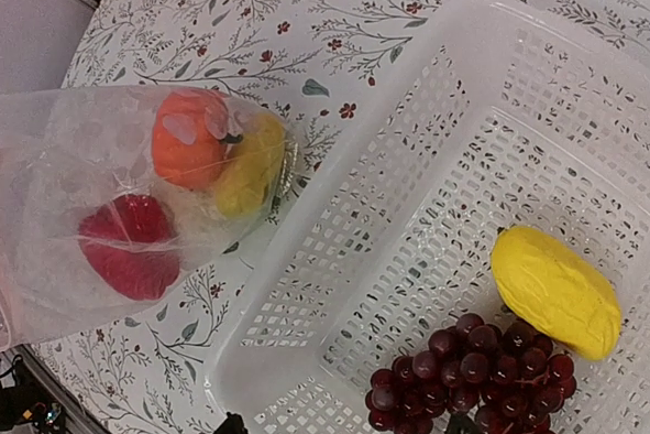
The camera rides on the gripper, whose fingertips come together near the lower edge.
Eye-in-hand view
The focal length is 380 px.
How far are the pincers' tips from the orange fruit at column 188, row 148?
Answer: 20.7 cm
